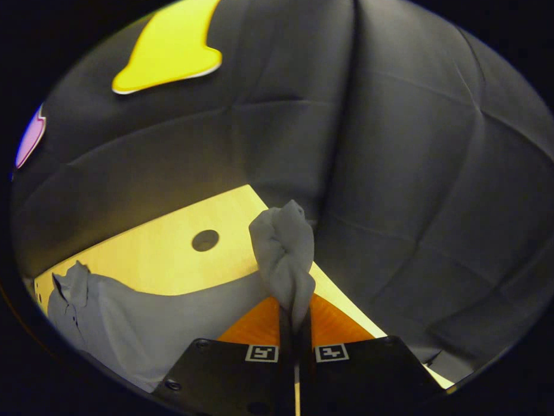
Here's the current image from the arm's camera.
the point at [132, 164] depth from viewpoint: 261mm
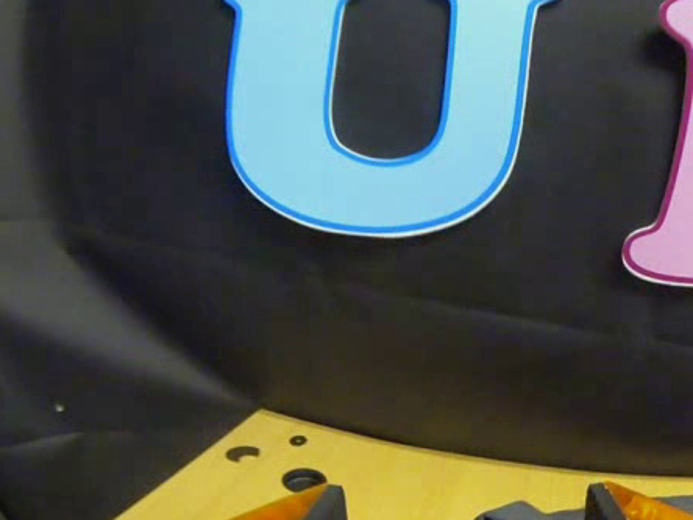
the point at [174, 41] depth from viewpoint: 516mm
